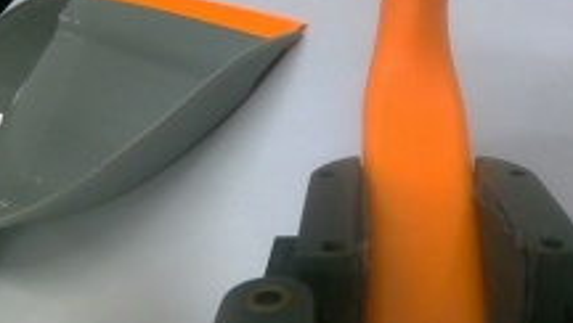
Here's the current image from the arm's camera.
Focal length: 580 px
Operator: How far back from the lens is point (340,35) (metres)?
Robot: ~0.234 metres
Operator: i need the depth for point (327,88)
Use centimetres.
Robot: ~22.2 centimetres
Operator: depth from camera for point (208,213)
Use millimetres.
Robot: ~218 millimetres
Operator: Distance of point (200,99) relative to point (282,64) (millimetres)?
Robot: ~41 millimetres
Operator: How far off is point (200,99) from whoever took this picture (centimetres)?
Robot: ~22.1 centimetres
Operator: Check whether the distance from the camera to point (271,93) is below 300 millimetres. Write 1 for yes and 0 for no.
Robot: 1
